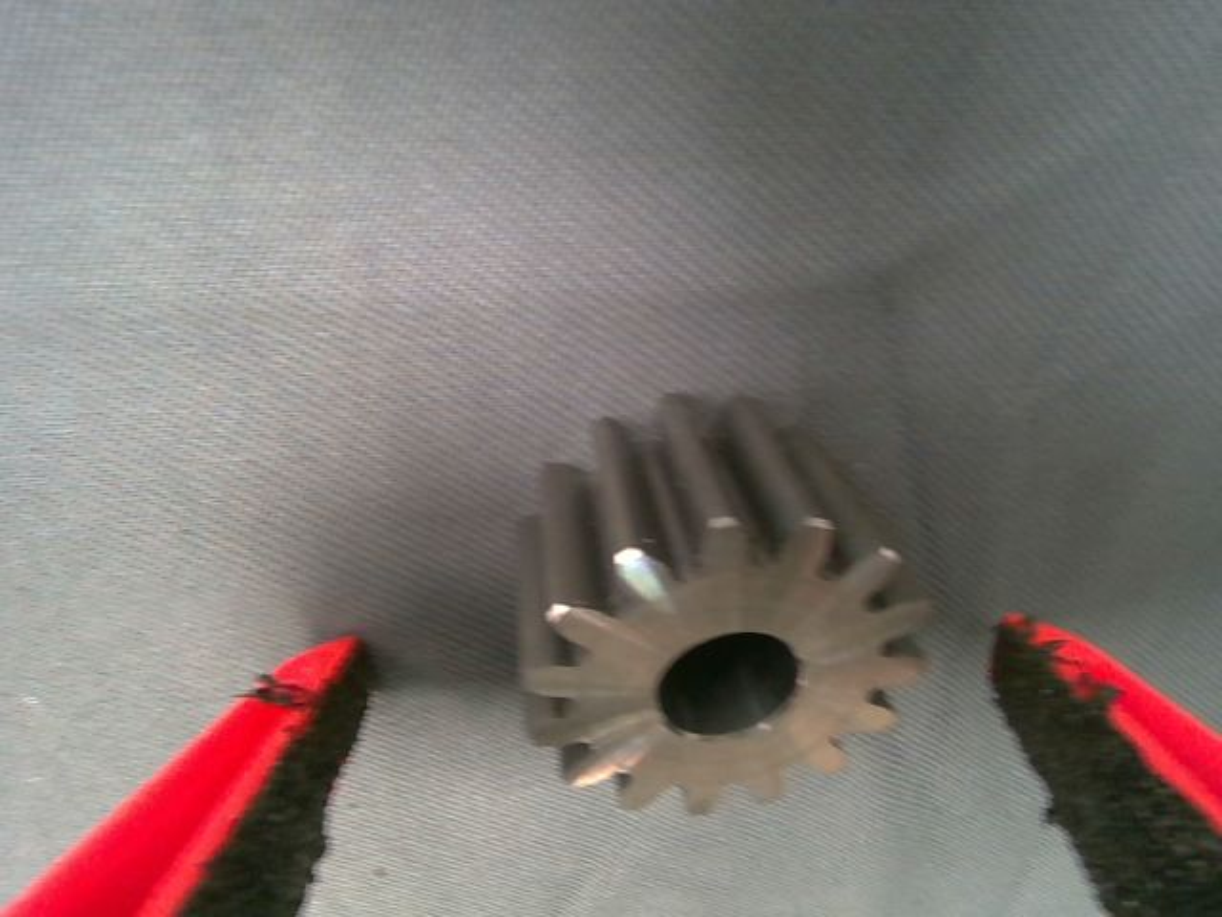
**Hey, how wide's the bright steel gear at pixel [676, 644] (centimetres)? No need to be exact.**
It's about 4 centimetres across.

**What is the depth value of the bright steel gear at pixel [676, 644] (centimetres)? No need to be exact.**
Looks like 8 centimetres.

